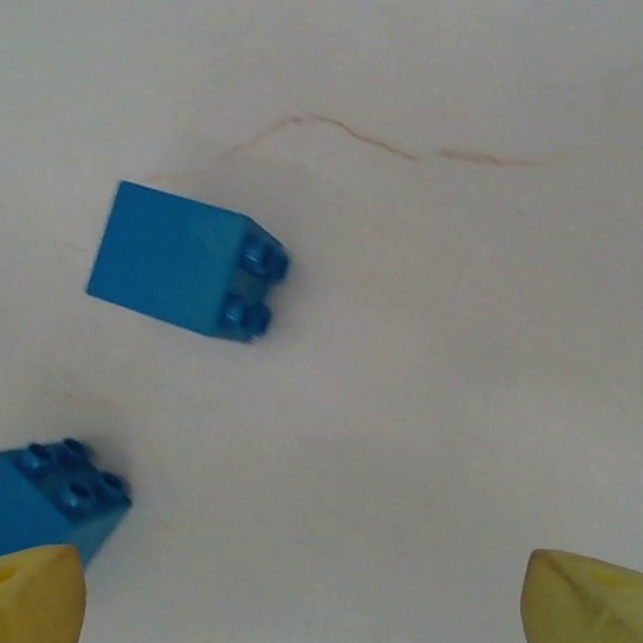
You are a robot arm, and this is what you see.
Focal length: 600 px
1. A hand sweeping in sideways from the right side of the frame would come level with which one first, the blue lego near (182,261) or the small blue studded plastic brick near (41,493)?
The blue lego.
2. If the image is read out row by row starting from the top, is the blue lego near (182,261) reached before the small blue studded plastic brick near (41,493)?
Yes.
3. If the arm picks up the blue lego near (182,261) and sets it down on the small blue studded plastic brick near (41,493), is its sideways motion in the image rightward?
No.
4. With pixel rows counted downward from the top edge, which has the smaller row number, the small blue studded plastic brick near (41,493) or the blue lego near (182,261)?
The blue lego.
